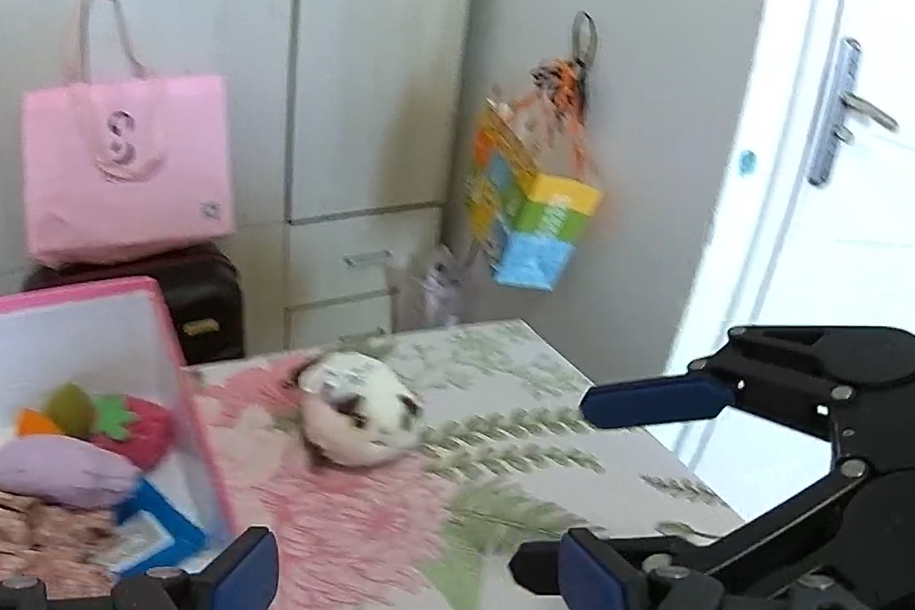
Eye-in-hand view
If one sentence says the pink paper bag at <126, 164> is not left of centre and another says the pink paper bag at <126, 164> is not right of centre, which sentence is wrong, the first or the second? The first.
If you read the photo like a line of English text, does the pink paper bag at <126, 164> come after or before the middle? Before.
